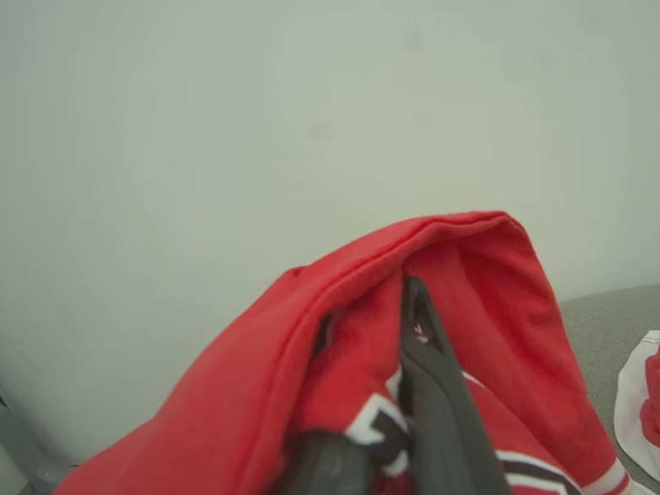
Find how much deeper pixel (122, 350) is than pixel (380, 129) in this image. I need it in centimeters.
Estimated 22.5 centimeters.
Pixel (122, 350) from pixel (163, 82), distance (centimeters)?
The distance is about 45.2 centimeters.
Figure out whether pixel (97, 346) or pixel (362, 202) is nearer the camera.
I'd say pixel (362, 202).
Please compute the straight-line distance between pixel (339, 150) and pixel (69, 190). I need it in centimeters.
40.2 centimeters or so.
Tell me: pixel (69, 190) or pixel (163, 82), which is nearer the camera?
That would be pixel (163, 82).
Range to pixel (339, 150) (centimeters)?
Pixel (339, 150) sits about 55.8 centimeters away.
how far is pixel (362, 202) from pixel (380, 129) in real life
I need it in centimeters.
Straight line: 9.9 centimeters.
